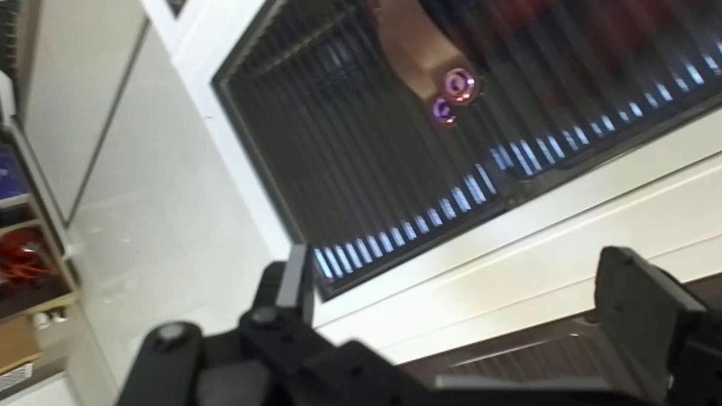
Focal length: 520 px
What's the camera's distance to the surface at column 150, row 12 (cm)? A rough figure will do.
about 46 cm
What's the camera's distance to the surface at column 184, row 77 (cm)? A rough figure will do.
about 45 cm
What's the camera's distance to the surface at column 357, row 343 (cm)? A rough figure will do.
about 10 cm
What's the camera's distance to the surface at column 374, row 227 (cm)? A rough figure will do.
about 36 cm
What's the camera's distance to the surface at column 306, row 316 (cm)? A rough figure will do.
about 12 cm
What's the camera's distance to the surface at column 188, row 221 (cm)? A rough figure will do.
about 131 cm
